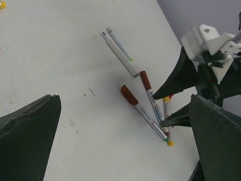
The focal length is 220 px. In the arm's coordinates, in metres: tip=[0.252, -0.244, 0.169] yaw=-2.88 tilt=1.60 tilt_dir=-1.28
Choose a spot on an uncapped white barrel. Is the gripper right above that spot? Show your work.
Uncapped white barrel: pixel (120, 55)
Spot straight below the gripper: (19, 157)
Offset right in the picture ≈ 0.124 m
Offset up in the picture ≈ 0.234 m
Picture right, in the arm's axes = (cos(yaw), sin(yaw)) = (cos(-2.88), sin(-2.88)) = (-0.966, -0.259)
Picture up, in the arm's axes = (-sin(yaw), cos(yaw)) = (0.259, -0.966)
Move = offset right · picture right + offset up · picture up = 0.124 · (-0.966, -0.259) + 0.234 · (0.259, -0.966) = (-0.059, -0.258) m
Target = tip + move = (0.252, -0.244) + (-0.059, -0.258) = (0.193, -0.502) m
Distance to move = √((-0.059)² + (-0.258)²) = 0.265 m
Lined up (within 0.02 m)? 0.265 ≥ 0.02, so no
